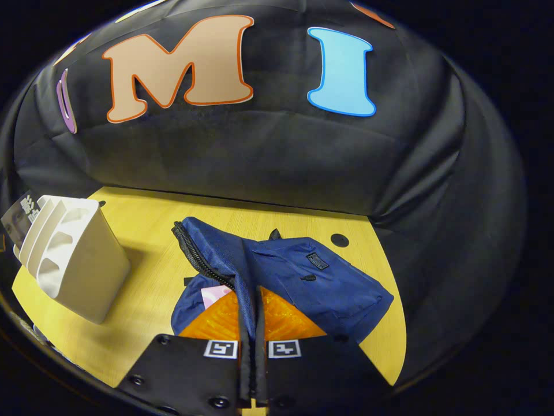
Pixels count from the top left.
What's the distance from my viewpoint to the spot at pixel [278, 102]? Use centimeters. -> About 34.6cm
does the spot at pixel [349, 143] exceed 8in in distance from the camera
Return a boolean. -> True
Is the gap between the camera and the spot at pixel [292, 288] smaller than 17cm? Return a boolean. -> False
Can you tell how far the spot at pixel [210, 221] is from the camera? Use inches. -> About 20.1in
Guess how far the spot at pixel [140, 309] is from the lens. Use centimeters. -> About 23.6cm
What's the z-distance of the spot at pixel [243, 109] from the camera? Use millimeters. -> About 359mm
